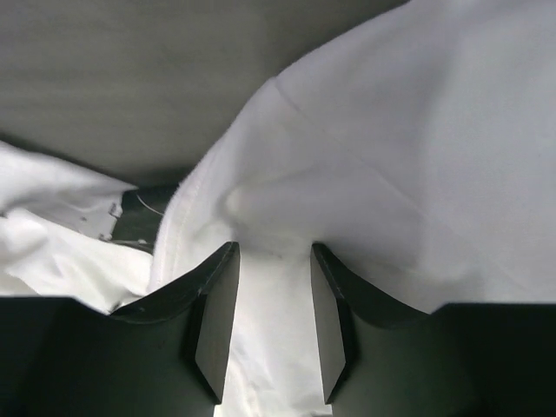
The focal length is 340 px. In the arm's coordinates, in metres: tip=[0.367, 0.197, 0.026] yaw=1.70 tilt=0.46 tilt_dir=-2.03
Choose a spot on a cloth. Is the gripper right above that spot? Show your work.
Cloth: at (398, 148)
Where the gripper would land: (273, 248)
Gap right in the image ≈ 0.041 m
Gap up in the image ≈ 0.054 m
Image right, in the arm's axes = (cos(yaw), sin(yaw)) = (cos(1.70), sin(1.70)) = (-0.129, 0.992)
Image up, in the arm's axes = (-sin(yaw), cos(yaw)) = (-0.992, -0.129)
Move = gap right × image right + gap up × image up = 0.041 × (-0.129, 0.992) + 0.054 × (-0.992, -0.129) = (-0.059, 0.034) m
Target = tip + move = (0.367, 0.197) + (-0.059, 0.034) = (0.308, 0.231) m
Length of the move = √((-0.059)² + 0.034²) = 0.068 m
Lined up (within 0.02 m)? 0.068 ≥ 0.02, so no
